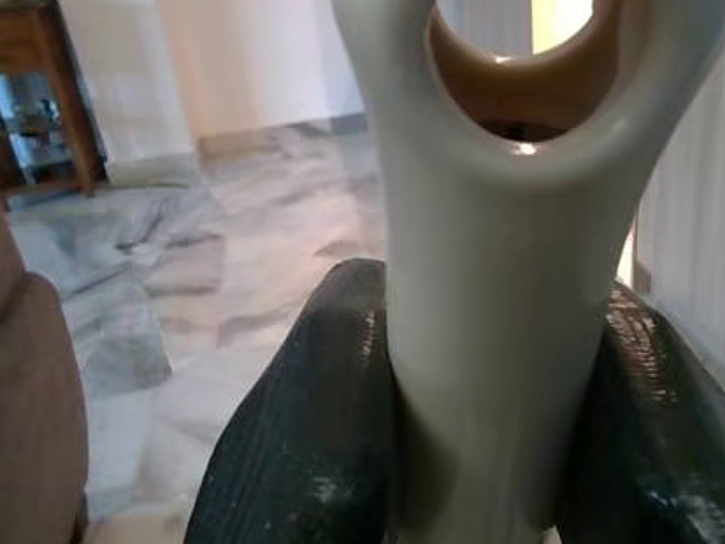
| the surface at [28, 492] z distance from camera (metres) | 0.891 |
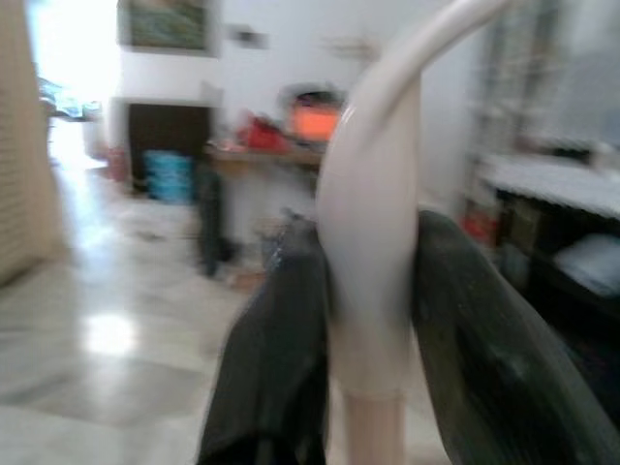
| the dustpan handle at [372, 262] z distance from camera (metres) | 0.080 |
